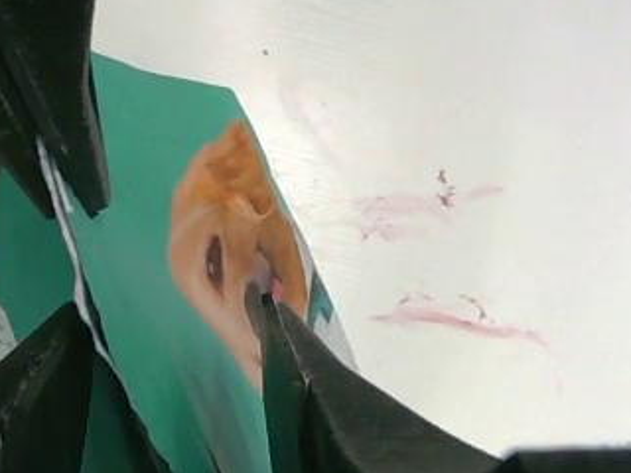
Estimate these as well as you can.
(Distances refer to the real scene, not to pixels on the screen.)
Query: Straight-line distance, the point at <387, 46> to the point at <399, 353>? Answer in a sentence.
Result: As the crow flies, the point at <387, 46> to the point at <399, 353> is 208 millimetres.
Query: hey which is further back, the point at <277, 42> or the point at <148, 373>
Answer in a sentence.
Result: Of the point at <277, 42> and the point at <148, 373>, the one farther from the camera is the point at <277, 42>.
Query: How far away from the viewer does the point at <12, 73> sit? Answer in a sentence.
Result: Measured from the camera, the point at <12, 73> is 105 millimetres away.
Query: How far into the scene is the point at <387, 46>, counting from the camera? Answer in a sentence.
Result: From where the picture was taken, the point at <387, 46> is about 540 millimetres away.
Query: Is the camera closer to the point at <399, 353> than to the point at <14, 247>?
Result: no
